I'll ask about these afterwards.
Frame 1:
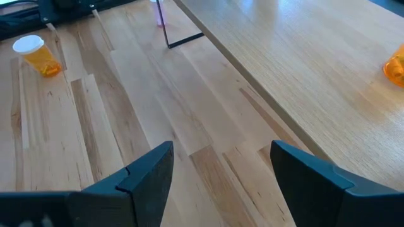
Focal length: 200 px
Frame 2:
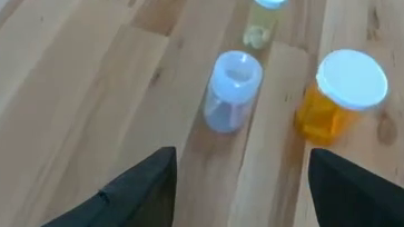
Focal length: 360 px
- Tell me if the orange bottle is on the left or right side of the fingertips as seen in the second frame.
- right
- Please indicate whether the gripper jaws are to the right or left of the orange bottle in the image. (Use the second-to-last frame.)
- right
